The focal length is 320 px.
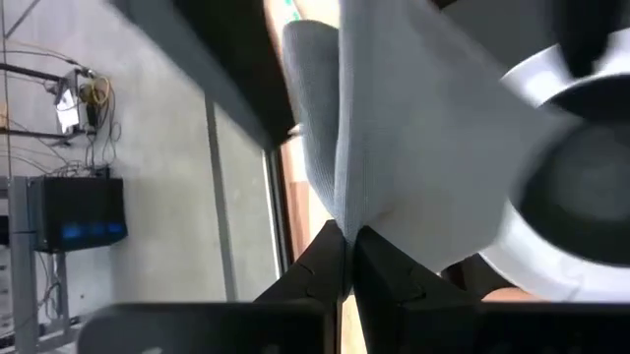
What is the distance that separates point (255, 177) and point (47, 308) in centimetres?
238.0

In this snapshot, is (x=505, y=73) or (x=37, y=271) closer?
(x=505, y=73)

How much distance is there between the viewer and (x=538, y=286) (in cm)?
31.6

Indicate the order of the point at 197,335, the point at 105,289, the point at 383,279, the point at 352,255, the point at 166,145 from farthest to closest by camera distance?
the point at 105,289 > the point at 166,145 > the point at 352,255 > the point at 383,279 > the point at 197,335

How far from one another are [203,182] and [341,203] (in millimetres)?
2206

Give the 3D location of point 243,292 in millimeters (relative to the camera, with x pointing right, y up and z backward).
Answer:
(-446, -675, -1913)

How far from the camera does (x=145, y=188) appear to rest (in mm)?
2552

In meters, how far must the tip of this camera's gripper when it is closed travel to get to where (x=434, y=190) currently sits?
0.052

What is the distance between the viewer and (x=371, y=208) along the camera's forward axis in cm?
11.2

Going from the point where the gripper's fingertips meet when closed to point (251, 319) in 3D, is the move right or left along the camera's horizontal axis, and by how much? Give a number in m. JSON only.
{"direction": "left", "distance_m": 0.017}

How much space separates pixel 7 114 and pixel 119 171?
2.313 m

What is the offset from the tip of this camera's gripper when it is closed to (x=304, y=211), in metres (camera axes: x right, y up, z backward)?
(-0.031, -0.031, -0.396)

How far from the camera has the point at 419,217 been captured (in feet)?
0.444

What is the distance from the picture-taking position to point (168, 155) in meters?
2.394

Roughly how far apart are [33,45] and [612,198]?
218.04 inches

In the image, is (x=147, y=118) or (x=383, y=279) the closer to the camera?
(x=383, y=279)

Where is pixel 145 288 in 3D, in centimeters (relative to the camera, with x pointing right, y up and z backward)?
(-136.8, -85.8, -250.6)

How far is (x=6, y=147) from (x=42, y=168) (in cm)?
32.8

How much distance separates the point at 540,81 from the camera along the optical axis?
325 millimetres

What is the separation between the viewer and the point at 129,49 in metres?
2.769

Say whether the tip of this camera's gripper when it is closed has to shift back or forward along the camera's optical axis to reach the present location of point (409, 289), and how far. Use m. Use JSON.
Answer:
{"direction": "back", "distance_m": 0.047}

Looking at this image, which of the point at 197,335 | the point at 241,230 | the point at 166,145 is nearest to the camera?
the point at 197,335

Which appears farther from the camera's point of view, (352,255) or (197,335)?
(352,255)

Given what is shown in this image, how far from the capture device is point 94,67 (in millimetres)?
3124

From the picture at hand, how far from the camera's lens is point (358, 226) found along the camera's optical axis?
0.334 ft

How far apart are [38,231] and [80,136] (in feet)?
4.162

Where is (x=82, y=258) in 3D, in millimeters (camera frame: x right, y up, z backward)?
(-2328, -769, -3117)
